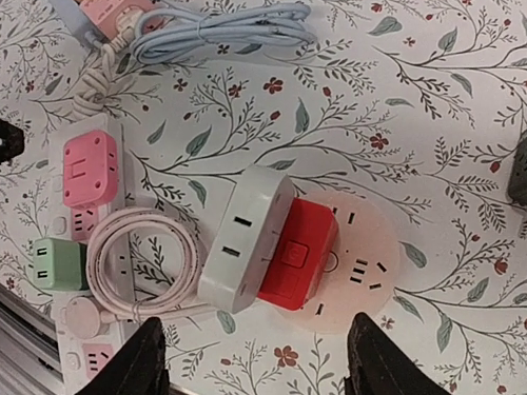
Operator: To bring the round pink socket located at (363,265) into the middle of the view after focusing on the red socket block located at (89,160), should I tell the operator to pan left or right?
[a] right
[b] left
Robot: [a] right
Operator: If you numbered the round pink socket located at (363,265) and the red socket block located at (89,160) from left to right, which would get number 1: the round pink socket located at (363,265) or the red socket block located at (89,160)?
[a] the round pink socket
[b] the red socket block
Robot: [b] the red socket block
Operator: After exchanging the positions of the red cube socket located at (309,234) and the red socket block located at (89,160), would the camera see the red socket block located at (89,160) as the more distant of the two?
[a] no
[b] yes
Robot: [a] no
